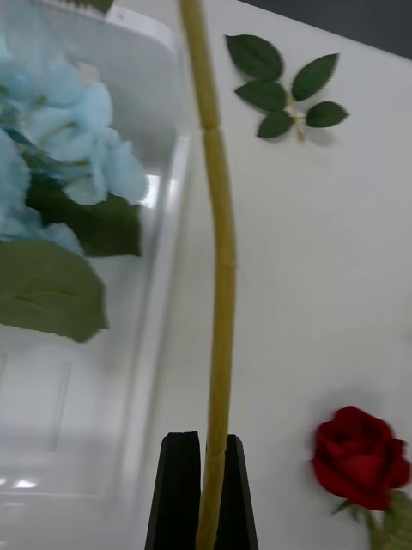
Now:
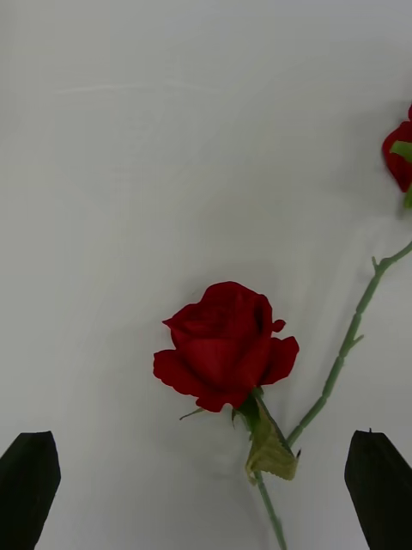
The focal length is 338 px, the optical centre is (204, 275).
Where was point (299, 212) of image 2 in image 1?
[386, 356]
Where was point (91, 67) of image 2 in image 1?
[264, 257]
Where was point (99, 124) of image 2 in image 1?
[267, 294]
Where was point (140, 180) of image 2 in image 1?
[290, 332]
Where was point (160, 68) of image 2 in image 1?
[304, 259]
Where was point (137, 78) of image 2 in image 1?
[291, 265]
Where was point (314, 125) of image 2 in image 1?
[394, 298]
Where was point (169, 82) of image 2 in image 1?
[309, 268]
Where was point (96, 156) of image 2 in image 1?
[264, 315]
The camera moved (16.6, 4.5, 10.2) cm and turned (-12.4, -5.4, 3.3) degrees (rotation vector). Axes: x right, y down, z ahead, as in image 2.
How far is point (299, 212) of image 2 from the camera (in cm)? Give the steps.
Same point in image 1: (386, 356)
Lens distortion: small
With the camera's turn undone = (386, 356) rotated by (12.4, 5.4, -3.3) degrees = (427, 272)
Disparity in x = 427 - 299 = 128 px
Pixels from centre = 427 - 204 = 223 px
Depth = (focal length · move right - pixels from centre · move ahead) / disparity = (338 · 16.6 - 223 · 10.2) / 128 = (5610.8 - 2274.6) / 128 = 3336.2 / 128 = 26.1 cm
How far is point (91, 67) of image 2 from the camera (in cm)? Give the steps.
Same point in image 1: (264, 257)
Lens distortion: small
With the camera's turn undone = (264, 257) rotated by (12.4, 5.4, -3.3) degrees = (297, 176)
Disparity in x = 297 - 91 = 206 px
Pixels from centre = 297 - 204 = 93 px
Depth = (focal length · move right - pixels from centre · move ahead) / disparity = (338 · 16.6 - 93 · 10.2) / 206 = (5610.8 - 948.6) / 206 = 4662.2 / 206 = 22.6 cm
